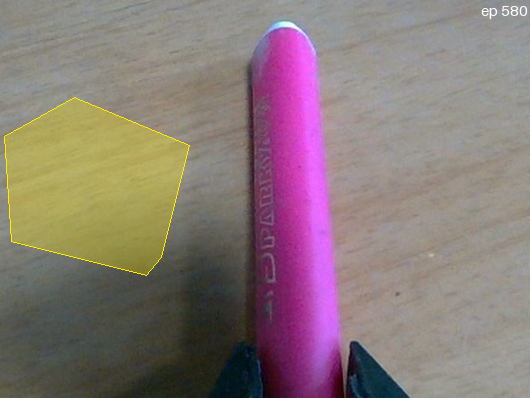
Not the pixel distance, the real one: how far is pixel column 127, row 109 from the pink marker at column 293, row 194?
5.1 centimetres
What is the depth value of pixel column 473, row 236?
12.5 centimetres
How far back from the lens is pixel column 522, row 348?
11.1 centimetres
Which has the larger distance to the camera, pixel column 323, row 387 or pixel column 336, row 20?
pixel column 336, row 20
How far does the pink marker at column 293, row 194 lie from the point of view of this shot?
11.1 centimetres
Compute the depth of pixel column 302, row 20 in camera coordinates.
16.0 centimetres
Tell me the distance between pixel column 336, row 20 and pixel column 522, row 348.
9.7 centimetres
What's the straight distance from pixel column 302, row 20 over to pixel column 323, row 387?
10.6 centimetres
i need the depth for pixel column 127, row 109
13.7 centimetres
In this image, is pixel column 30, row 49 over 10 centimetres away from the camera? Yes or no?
yes
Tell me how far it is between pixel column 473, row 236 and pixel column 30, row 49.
11.7 centimetres
